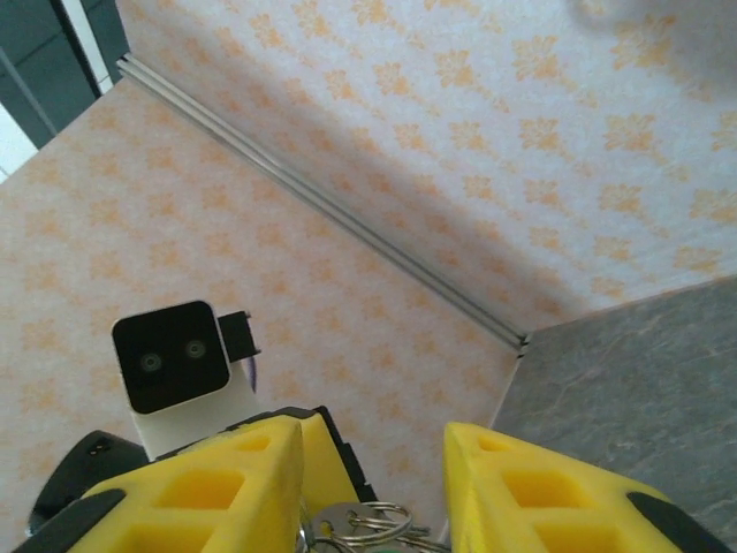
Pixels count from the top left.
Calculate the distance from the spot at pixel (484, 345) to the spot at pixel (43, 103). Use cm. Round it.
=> 281 cm
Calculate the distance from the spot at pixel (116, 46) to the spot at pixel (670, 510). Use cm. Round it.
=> 314 cm
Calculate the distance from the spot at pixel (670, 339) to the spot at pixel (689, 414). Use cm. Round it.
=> 11 cm
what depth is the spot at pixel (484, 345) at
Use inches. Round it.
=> 36 in
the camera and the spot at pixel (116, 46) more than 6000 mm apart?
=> no
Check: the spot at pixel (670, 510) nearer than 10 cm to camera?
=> yes
